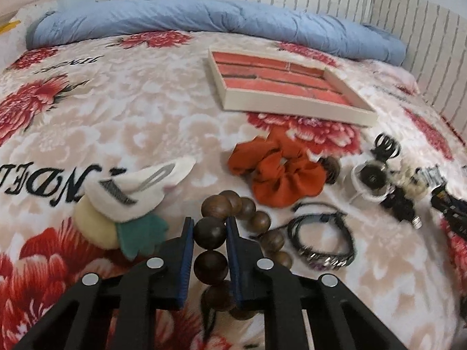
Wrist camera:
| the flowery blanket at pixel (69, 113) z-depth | 10.7 in |
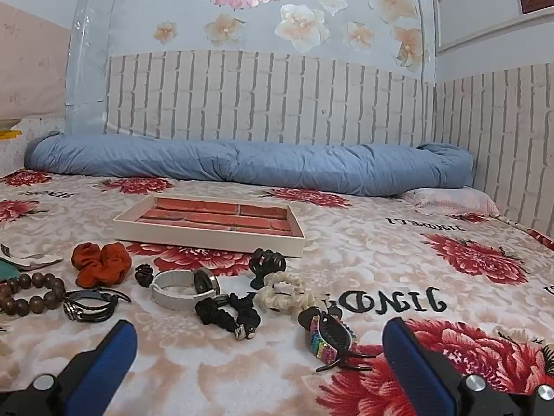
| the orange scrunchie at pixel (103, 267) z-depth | 13.1 in |
